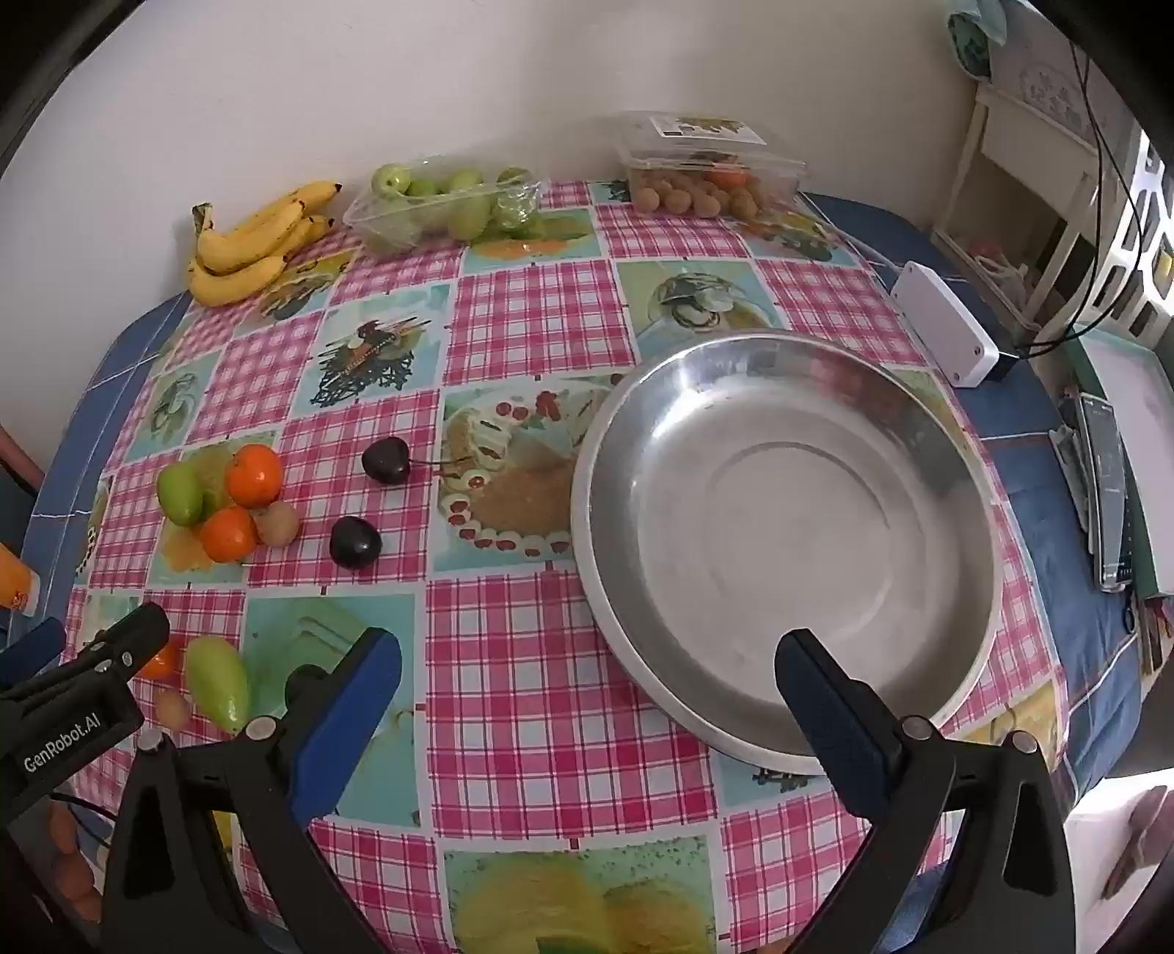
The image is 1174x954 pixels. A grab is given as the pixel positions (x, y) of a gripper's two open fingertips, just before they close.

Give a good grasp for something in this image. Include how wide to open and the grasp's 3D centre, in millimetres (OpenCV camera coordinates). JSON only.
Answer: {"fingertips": [[359, 495], [427, 442]], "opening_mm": 49, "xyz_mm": [-106, -20, 233]}

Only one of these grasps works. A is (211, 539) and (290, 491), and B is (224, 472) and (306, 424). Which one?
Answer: A

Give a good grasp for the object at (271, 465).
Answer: [[226, 505], [302, 475]]

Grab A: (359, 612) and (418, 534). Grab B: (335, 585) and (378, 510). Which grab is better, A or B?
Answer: B

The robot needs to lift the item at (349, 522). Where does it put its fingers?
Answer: [[332, 587], [389, 513]]

